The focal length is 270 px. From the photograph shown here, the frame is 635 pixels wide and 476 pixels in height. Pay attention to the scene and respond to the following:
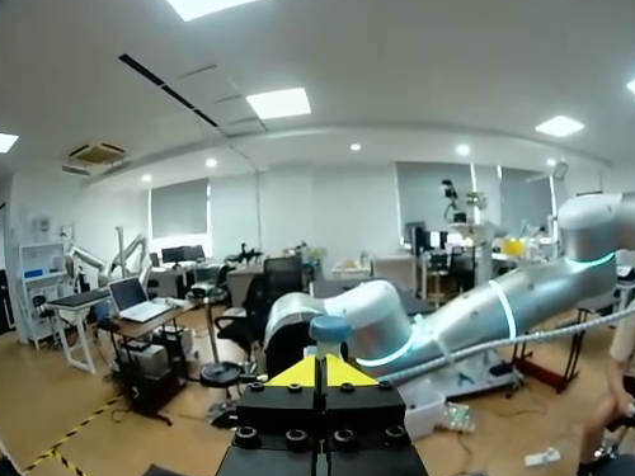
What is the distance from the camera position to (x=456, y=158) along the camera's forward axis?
4.381 m

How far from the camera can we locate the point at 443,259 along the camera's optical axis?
13.169 ft

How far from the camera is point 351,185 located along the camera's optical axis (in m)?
4.838

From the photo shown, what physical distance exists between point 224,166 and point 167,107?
2.291 metres

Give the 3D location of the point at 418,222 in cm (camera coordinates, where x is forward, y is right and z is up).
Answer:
(481.3, 188.7, 30.5)

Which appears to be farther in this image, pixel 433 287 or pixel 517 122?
pixel 433 287

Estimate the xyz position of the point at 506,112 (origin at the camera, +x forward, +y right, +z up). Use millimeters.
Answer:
(2393, 2237, 1566)

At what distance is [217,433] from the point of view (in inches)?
51.26

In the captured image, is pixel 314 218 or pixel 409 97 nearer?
pixel 409 97

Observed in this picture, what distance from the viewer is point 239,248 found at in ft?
16.477

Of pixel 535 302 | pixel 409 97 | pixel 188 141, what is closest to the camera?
pixel 535 302

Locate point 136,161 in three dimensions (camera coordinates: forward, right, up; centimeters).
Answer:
(341.5, -281.6, 125.2)

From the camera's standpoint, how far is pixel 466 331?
1.025ft

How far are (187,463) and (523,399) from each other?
225.4cm

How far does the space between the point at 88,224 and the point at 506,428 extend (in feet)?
19.912

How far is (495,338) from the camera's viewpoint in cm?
29.5

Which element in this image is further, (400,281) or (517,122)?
(400,281)

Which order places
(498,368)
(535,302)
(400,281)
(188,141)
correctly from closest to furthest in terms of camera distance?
(535,302) < (498,368) < (188,141) < (400,281)

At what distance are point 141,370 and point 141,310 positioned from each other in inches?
27.31

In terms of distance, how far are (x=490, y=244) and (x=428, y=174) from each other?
3392 mm

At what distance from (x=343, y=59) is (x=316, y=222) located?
3269 millimetres

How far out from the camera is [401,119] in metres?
3.086

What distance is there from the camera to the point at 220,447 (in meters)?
1.177
